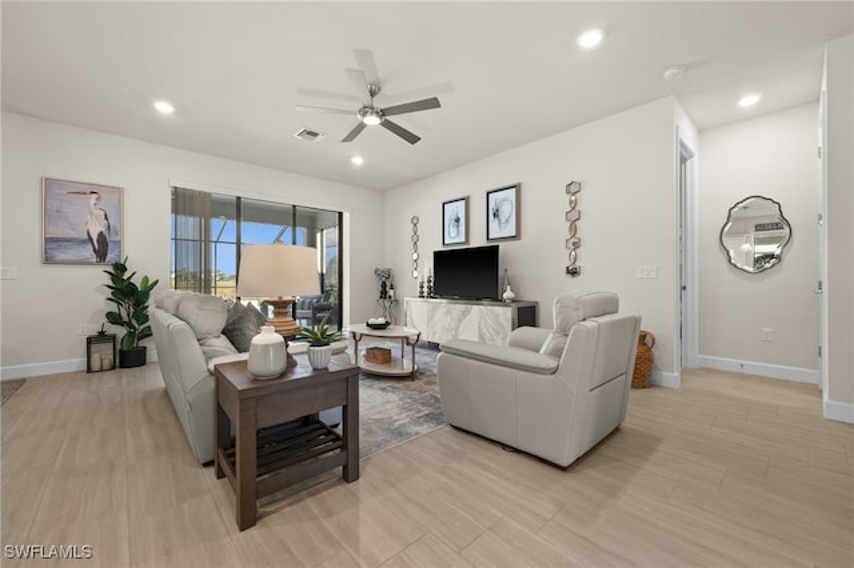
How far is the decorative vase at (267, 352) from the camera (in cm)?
157.3
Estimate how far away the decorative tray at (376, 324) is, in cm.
377.9
